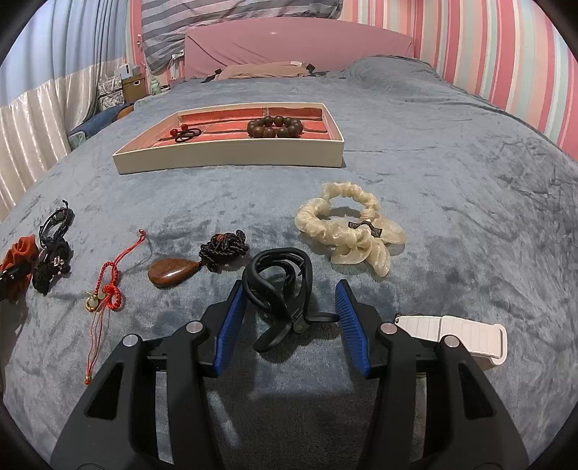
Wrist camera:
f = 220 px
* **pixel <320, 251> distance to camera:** 16.2 cm.
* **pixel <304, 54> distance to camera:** 137.7 cm.
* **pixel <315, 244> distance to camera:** 16.6 cm.
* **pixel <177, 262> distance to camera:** 14.3 cm.
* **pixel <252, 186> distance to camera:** 22.0 cm.
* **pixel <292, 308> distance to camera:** 10.1 cm.
